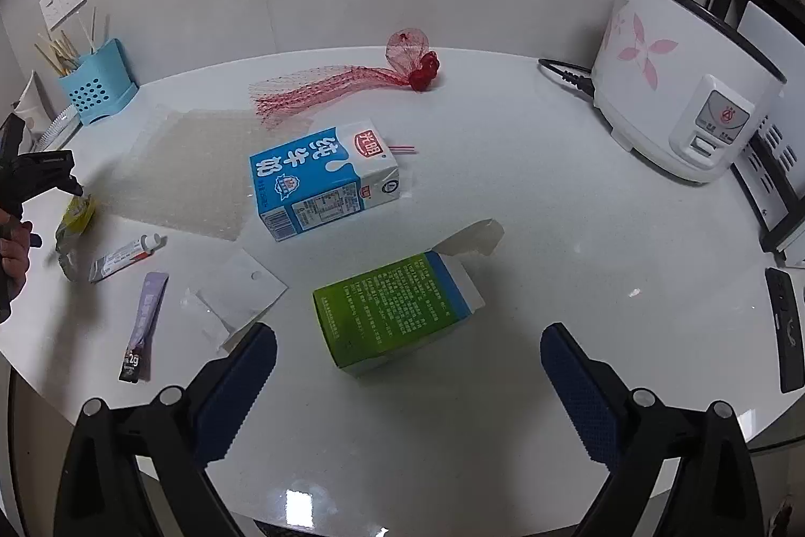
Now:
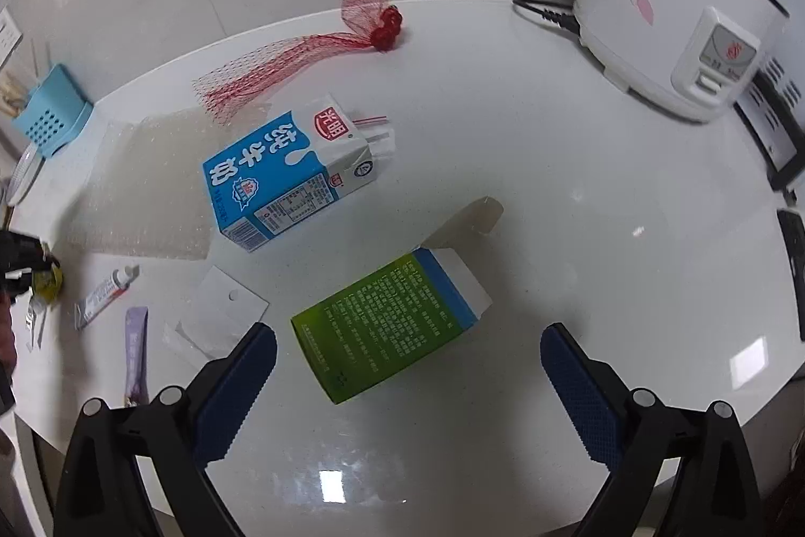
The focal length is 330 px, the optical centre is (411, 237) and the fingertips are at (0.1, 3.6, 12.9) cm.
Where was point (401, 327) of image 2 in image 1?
[406, 310]
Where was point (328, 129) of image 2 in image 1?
[365, 148]
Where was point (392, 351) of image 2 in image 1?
[396, 329]
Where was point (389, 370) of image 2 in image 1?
[391, 344]
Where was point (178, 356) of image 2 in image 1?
[192, 319]
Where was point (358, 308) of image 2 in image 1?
[373, 290]
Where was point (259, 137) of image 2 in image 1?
[304, 144]
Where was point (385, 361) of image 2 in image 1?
[389, 336]
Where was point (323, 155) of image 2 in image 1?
[359, 168]
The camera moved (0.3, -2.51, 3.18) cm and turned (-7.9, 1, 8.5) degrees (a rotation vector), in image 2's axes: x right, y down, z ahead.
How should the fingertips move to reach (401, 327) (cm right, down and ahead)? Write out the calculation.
Match in image 1: (406, 310)
Lens distortion: small
Without the rotation = (406, 310) rotated by (7.9, -1, -8.5) degrees = (408, 264)
Disparity in y = 264 − 327 = -63 px
Pixels from centre = 264 − 237 = 27 px
Depth = (focal length × move down − pixels from centre × move ahead) ÷ disparity = (330 × (-2.51) − 27 × 3.18) ÷ (-63) = (-828.3 − 85.86) ÷ (-63) = -914.16 ÷ (-63) = 14.5 cm
Right of the camera ≈ -0.5 cm
Down from the camera ≈ 4.1 cm
From the fingertips = (right, down, depth) − fingertips = (-0.5, 4.1, 14.5) − (0.1, 3.6, 12.9) = (-0.6, 0.5, 1.6) cm
Between the fingers? maybe
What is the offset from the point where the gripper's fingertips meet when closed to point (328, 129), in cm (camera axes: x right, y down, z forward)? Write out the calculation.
Match in image 1: (365, 148)
Lens distortion: too large to triangulate
Depth by eye ≈ 20.2 cm
Right of the camera ≈ -5.4 cm
Down from the camera ≈ -7.0 cm
From the fingertips = (right, down, depth) − fingertips = (-5.4, -7.0, 20.2) − (0.1, 3.6, 12.9) = (-5.5, -10.6, 7.3) cm
Between the fingers? no
